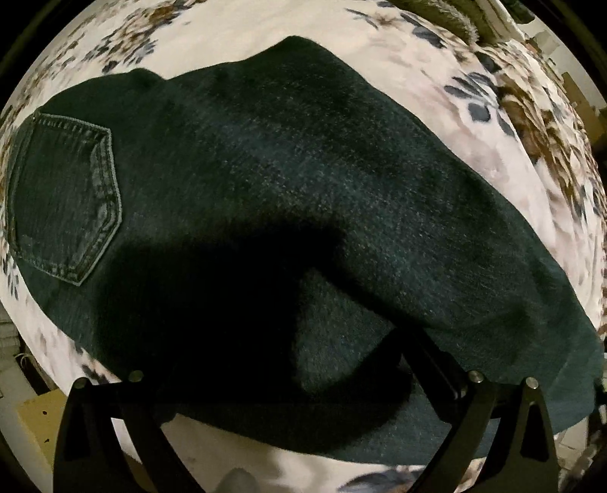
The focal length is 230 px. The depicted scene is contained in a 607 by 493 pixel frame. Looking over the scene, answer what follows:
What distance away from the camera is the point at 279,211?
0.103m

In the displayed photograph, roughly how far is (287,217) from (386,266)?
0.163 feet

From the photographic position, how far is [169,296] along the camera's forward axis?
9.7cm

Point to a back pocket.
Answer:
[64, 197]

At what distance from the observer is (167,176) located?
0.103m

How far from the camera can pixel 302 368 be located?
0.097 meters

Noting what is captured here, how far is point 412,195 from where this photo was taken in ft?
0.356

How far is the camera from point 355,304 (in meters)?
0.103

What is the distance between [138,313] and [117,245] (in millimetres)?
40

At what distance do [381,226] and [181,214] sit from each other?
96mm

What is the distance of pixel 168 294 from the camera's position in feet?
0.318

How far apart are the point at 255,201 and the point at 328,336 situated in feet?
0.230

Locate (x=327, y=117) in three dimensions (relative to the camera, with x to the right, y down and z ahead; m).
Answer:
(0.012, -0.068, 0.108)

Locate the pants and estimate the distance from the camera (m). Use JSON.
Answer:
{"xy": [288, 197], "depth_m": 0.102}

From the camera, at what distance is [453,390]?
2.29 inches

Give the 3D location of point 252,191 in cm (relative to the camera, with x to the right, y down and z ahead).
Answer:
(-2.3, -2.5, 10.3)
